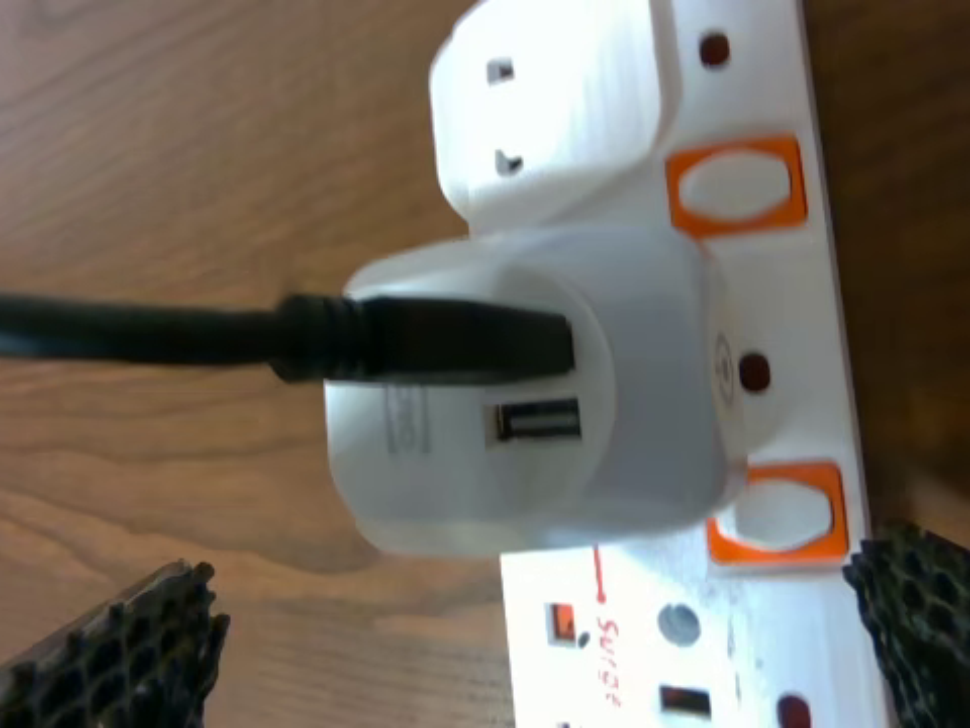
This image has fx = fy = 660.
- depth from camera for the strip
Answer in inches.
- around 4.3 in
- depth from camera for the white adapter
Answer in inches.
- around 3.5 in
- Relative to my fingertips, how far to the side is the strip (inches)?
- right by 1.4 in
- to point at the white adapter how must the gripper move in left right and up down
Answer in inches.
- right by 0.2 in, up by 1.0 in
